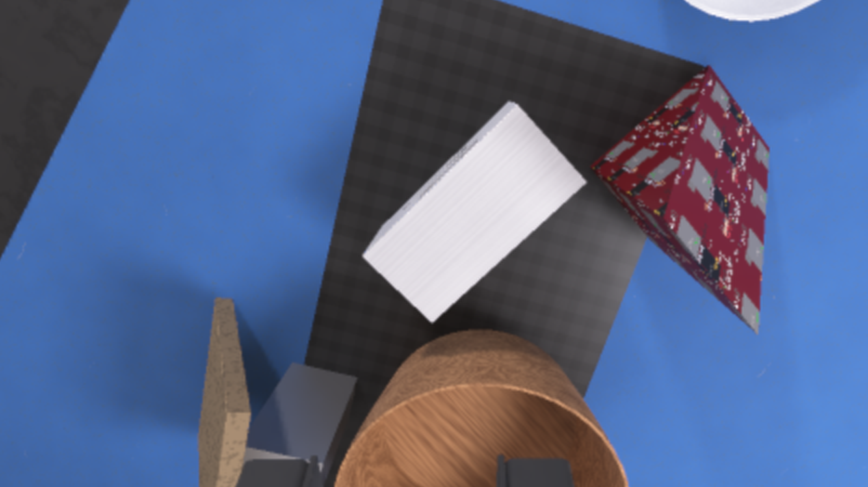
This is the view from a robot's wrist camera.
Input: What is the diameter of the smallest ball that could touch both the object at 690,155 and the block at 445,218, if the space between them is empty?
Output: 17 millimetres
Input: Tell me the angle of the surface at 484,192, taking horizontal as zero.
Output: 0°
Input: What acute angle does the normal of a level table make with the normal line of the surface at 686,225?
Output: 59°
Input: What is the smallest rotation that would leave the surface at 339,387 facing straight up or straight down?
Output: 90°
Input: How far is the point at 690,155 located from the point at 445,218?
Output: 142 millimetres
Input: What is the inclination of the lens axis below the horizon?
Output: 75°
